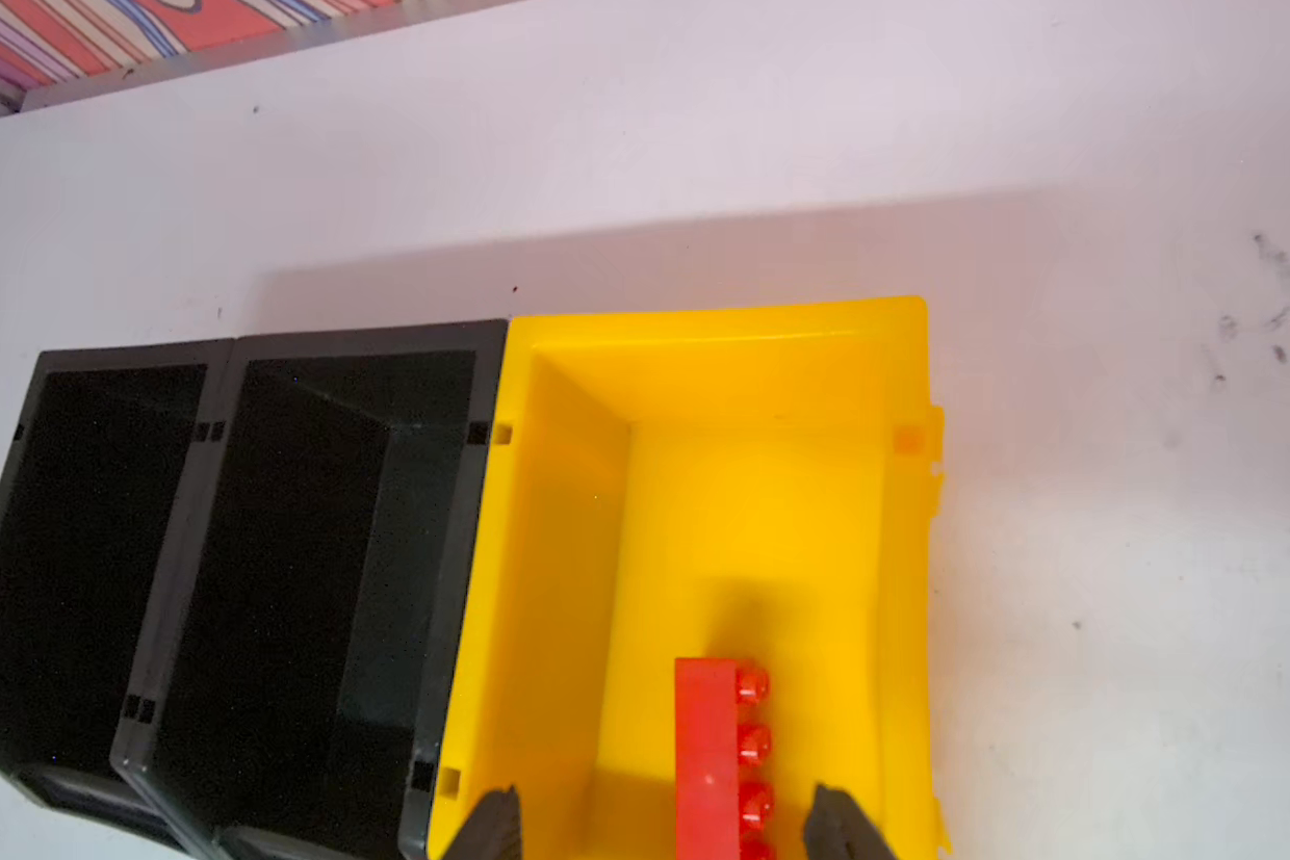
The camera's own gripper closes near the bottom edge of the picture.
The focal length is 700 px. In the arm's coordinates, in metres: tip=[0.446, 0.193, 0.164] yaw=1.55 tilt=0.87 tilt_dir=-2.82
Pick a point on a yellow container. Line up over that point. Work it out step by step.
Yellow container: pixel (717, 453)
Where the gripper would land: (815, 748)
Gap right in the image ≈ -0.028 m
Gap up in the image ≈ 0.093 m
Image right, in the arm's axes = (cos(yaw), sin(yaw)) = (cos(1.55), sin(1.55)) = (0.021, 1.000)
Image up, in the arm's axes = (-sin(yaw), cos(yaw)) = (-1.000, 0.021)
Move = gap right × image right + gap up × image up = -0.028 × (0.021, 1.000) + 0.093 × (-1.000, 0.021) = (-0.094, -0.026) m
New position = tip + move = (0.446, 0.193) + (-0.094, -0.026) = (0.352, 0.167) m
Distance to move = √((-0.094)² + (-0.026)²) = 0.098 m
Lined up already (within 0.02 m)? 0.098 ≥ 0.02, so no
